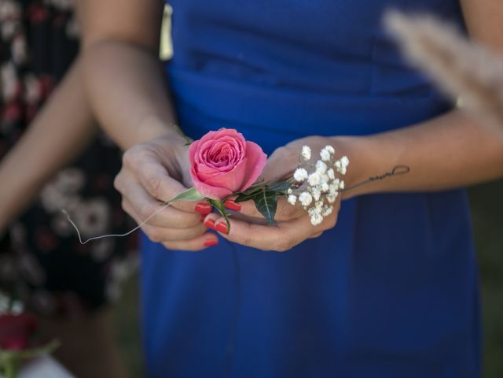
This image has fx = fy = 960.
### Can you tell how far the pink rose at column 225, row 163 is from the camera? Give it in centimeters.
68.3 cm from the camera.

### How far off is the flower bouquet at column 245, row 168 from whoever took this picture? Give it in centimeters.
Maybe 69.5 cm.

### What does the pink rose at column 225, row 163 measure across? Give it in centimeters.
My estimate is 5.5 cm.

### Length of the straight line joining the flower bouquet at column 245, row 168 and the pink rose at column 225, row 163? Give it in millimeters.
The distance is about 19 mm.

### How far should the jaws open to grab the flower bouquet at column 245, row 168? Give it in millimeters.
Somewhere near 62 mm.

